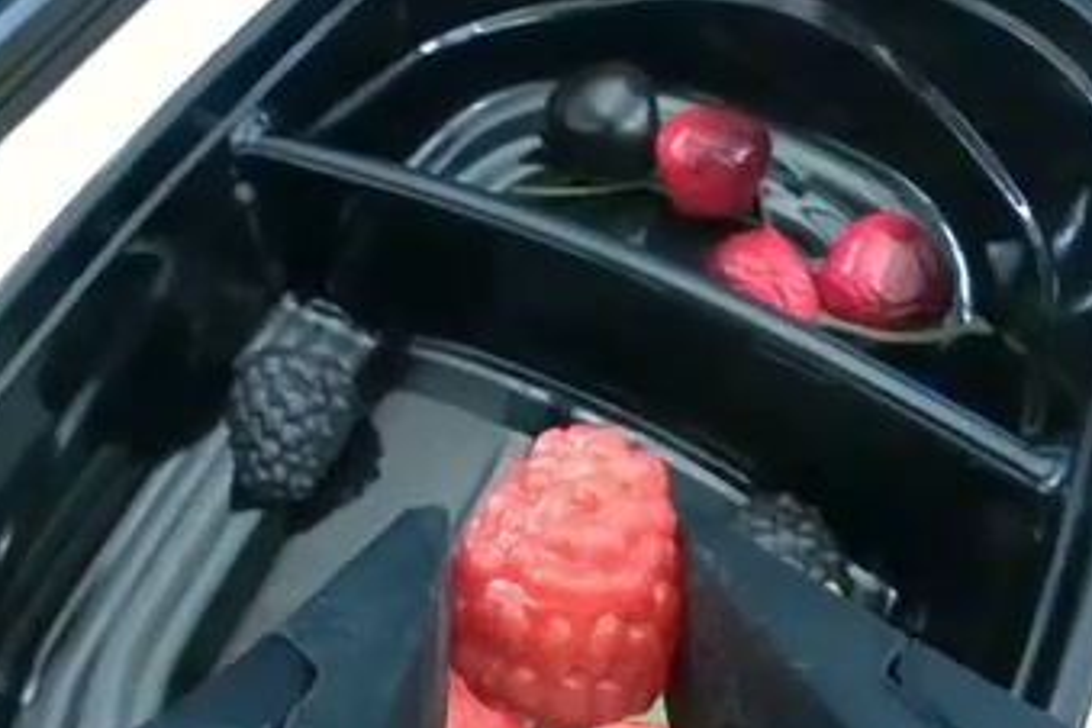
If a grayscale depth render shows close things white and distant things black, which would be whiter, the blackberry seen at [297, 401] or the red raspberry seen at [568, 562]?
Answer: the red raspberry
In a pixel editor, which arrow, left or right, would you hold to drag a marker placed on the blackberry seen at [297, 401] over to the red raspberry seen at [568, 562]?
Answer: right
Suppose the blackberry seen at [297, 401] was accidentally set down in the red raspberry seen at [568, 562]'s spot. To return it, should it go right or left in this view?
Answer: left
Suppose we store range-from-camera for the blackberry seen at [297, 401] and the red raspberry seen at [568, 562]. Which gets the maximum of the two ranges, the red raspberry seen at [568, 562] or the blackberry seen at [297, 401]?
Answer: the blackberry
